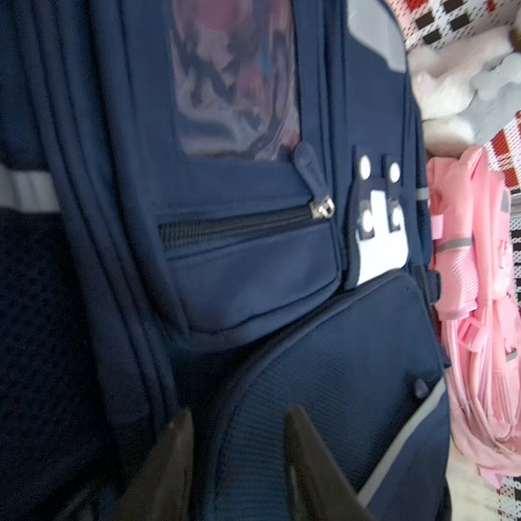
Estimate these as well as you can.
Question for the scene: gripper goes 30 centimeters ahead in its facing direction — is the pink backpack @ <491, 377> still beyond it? Nope.
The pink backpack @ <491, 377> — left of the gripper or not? Nope.
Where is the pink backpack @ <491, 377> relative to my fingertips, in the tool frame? Right 31.5 centimeters, down 19.7 centimeters and forward 19.5 centimeters.
